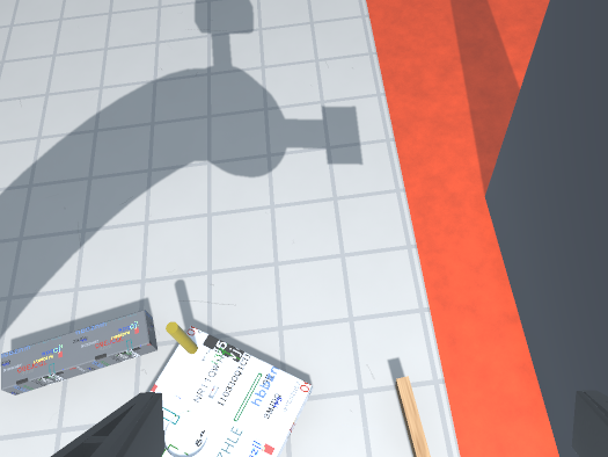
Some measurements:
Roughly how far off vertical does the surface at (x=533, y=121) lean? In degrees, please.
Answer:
About 0°
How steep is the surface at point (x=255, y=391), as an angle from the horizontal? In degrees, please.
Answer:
About 0°
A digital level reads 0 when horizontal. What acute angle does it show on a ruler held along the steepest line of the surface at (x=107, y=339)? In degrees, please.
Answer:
About 0°
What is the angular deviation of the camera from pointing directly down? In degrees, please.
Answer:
About 29°
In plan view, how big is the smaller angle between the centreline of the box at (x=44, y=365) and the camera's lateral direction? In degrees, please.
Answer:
About 16°
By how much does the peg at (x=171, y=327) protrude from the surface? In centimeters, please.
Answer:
About 5.2cm
